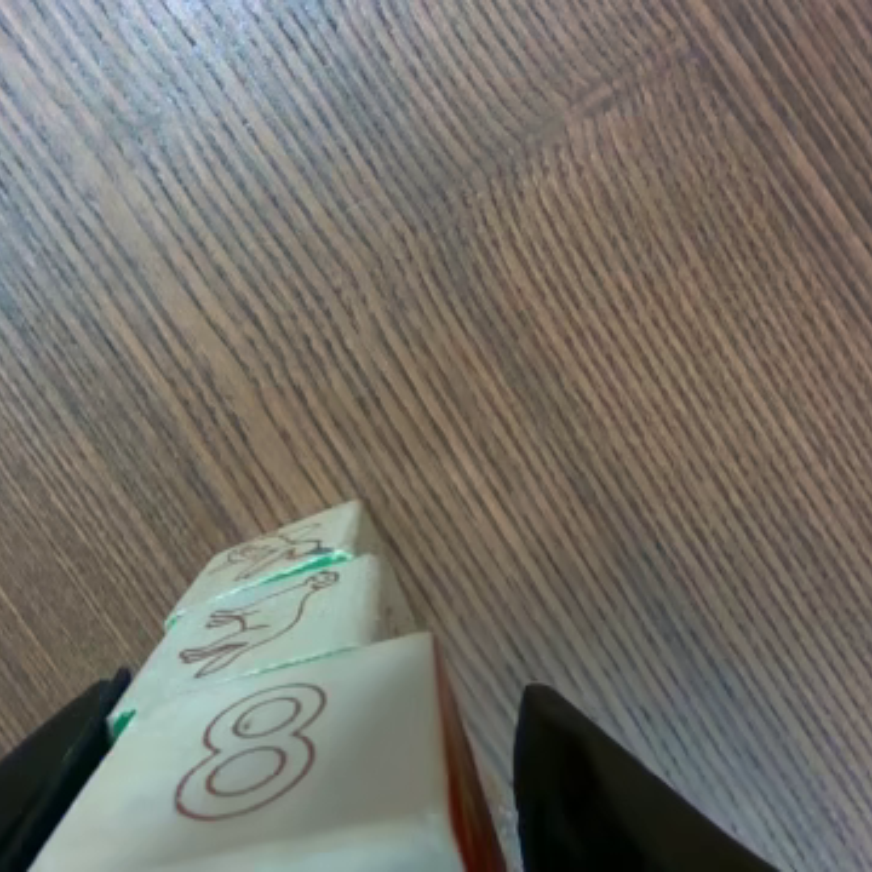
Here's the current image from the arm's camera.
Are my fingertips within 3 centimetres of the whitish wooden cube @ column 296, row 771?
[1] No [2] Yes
1
